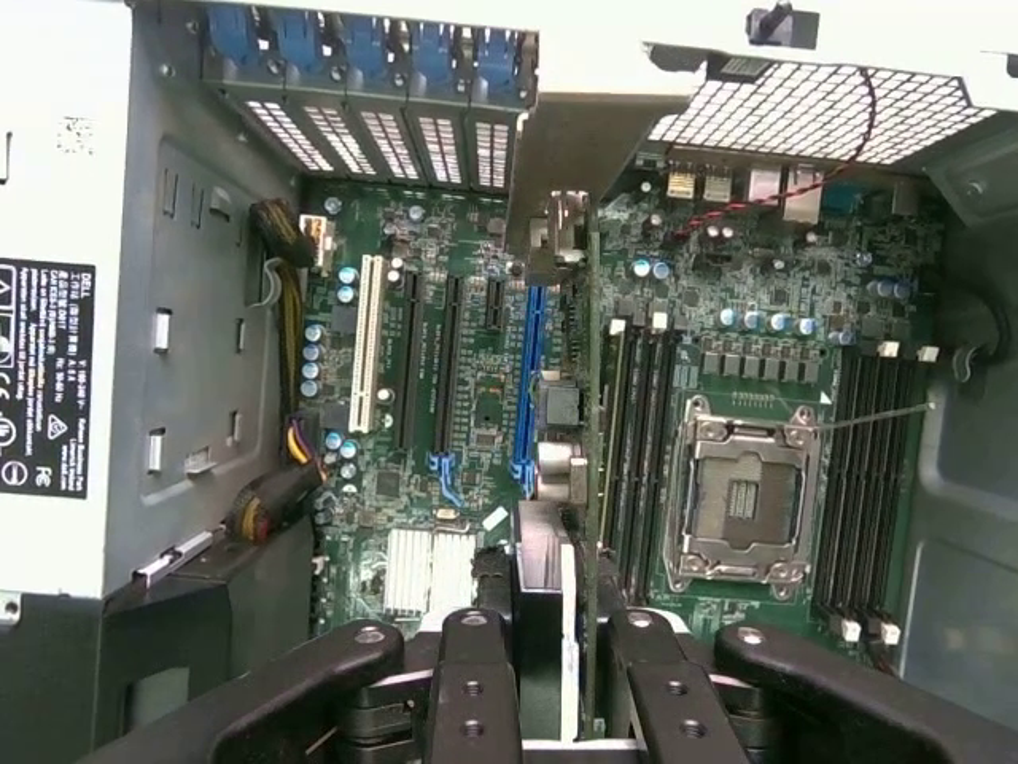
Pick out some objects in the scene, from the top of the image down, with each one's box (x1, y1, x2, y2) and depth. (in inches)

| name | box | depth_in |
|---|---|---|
| green computer motherboard | [302, 177, 940, 653] | 12.3 |
| black cable bundle | [250, 199, 315, 420] | 9.6 |
| white PCI slot | [348, 255, 385, 433] | 11.9 |
| black memory slot | [396, 272, 425, 450] | 12.3 |
| black memory slot | [433, 274, 464, 455] | 12.4 |
| blue PCIe slot | [512, 286, 547, 497] | 12.2 |
| black memory slot | [601, 329, 636, 549] | 12.4 |
| black memory slot | [630, 336, 676, 605] | 12.6 |
| black memory slot | [617, 336, 659, 594] | 12.5 |
| black memory slot | [814, 352, 861, 610] | 12.7 |
| silver CPU socket | [663, 396, 821, 600] | 12.6 |

